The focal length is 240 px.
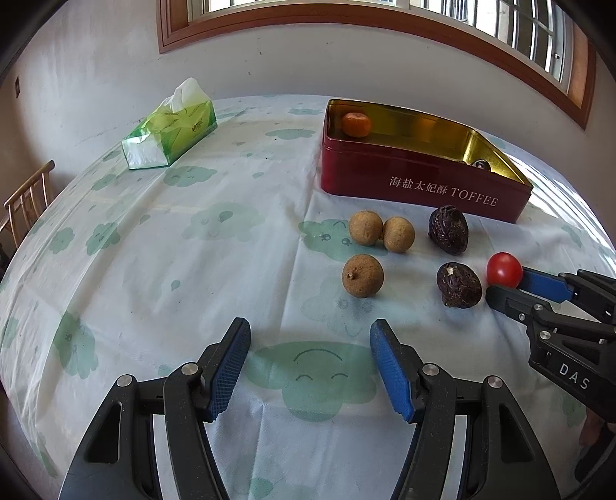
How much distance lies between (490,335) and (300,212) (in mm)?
170

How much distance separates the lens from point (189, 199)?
0.662ft

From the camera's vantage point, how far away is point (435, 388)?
2.42 inches

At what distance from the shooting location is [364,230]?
152 mm

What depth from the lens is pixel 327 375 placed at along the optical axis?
109 millimetres

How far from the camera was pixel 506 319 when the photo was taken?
0.123 m

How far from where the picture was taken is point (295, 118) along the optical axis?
0.351 meters

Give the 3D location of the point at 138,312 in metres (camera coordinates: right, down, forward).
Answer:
(-0.115, 0.035, 0.125)

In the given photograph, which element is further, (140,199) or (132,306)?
(140,199)

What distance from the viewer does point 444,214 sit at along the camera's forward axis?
0.493 ft

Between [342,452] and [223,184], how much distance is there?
236 millimetres

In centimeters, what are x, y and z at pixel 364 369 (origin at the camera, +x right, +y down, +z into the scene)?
(2.8, 5.6, 11.1)

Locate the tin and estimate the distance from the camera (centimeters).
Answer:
[424,185], 18.4 centimeters

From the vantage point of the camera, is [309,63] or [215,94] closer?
[309,63]

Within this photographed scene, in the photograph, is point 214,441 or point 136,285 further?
point 136,285

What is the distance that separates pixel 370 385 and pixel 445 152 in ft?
1.120

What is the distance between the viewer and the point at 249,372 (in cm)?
10.9

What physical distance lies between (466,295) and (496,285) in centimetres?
3.8
